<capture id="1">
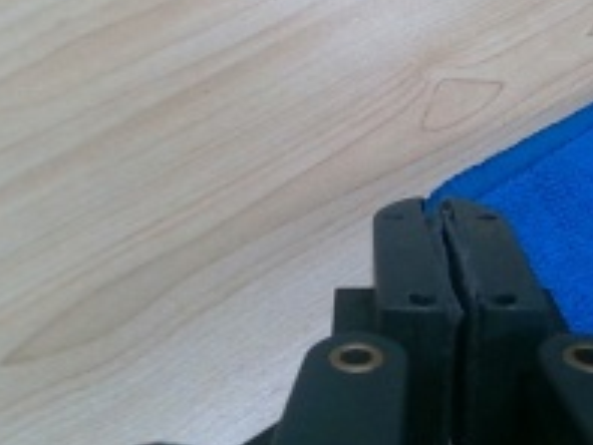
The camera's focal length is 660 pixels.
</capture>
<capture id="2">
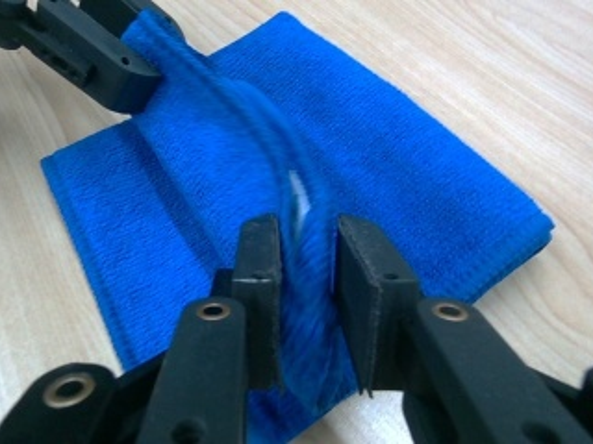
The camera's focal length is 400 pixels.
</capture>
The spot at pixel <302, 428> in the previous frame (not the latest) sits 6.3 centimeters from the camera.
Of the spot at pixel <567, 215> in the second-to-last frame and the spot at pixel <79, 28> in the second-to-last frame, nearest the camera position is the spot at pixel <567, 215> in the second-to-last frame.
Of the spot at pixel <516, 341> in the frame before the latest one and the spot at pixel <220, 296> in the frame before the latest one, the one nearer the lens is the spot at pixel <516, 341> in the frame before the latest one.
